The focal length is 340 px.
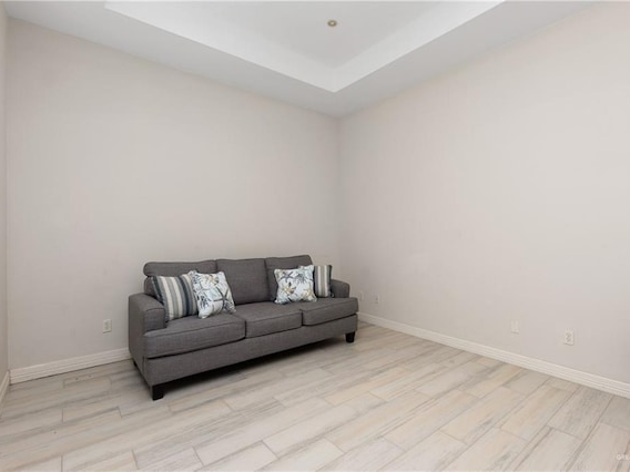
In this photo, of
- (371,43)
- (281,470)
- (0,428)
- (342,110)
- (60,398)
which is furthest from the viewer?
(342,110)

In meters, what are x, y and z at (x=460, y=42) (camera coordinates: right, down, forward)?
(1.31, -1.73, 3.03)

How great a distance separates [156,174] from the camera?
136 inches

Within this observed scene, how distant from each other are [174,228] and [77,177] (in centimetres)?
92

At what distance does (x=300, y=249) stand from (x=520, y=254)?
259cm

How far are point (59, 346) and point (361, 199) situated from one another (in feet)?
11.7

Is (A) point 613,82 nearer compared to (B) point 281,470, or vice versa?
(B) point 281,470

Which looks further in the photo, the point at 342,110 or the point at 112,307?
the point at 342,110

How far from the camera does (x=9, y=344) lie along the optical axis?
277cm

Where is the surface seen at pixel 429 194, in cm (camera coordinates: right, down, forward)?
(128, -46, 376)

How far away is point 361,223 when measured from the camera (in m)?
4.66

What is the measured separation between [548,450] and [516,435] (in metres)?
0.17

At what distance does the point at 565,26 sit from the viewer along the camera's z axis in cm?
269

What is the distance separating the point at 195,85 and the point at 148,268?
200 cm

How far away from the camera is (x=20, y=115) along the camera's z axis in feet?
9.27

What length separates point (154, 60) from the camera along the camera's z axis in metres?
3.42

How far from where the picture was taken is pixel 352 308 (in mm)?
3623

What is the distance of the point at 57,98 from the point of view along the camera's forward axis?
2.97m

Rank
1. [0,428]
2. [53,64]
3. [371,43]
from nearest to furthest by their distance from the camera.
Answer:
[0,428], [53,64], [371,43]

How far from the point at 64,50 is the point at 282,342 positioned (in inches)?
125

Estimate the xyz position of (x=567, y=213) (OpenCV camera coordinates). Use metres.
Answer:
(2.03, -0.18, 2.69)

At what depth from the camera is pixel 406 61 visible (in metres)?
3.37

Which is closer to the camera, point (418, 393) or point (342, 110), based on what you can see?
point (418, 393)
